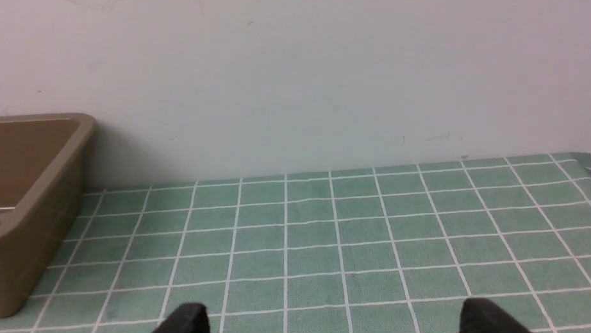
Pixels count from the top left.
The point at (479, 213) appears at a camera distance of 538 mm.
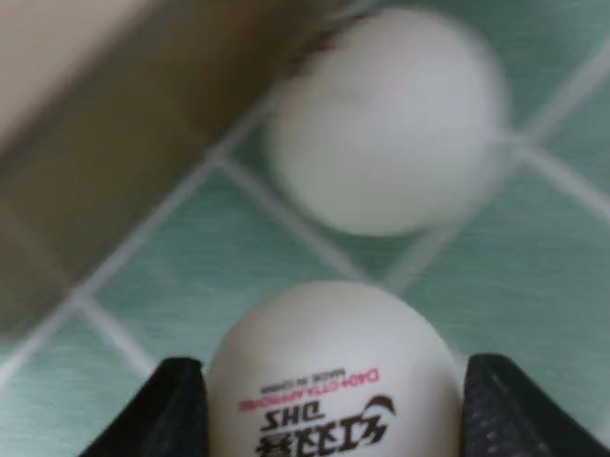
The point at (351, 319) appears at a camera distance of 110 mm.
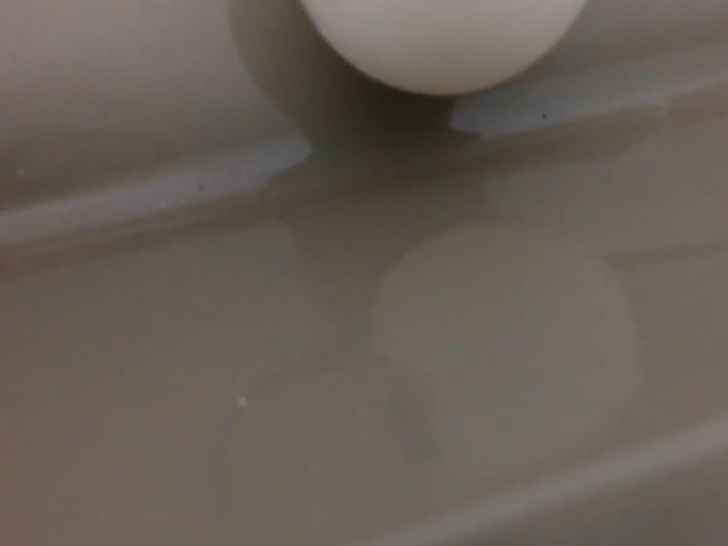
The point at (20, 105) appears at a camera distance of 120 mm.
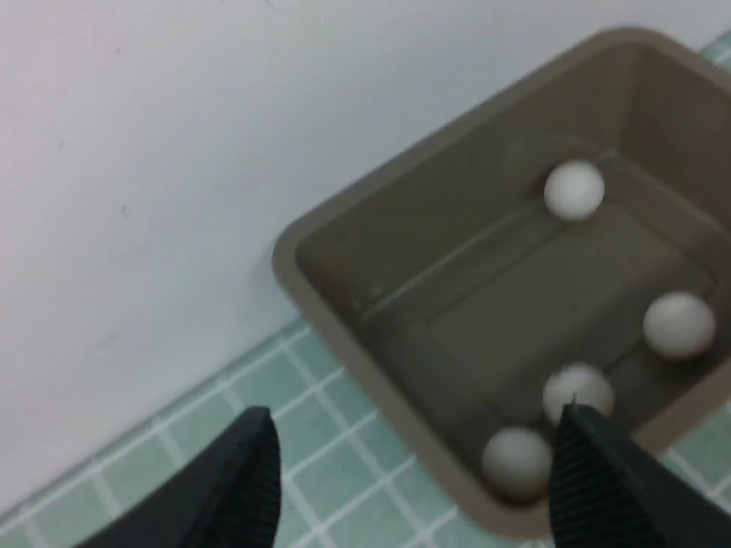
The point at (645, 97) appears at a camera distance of 464 mm.
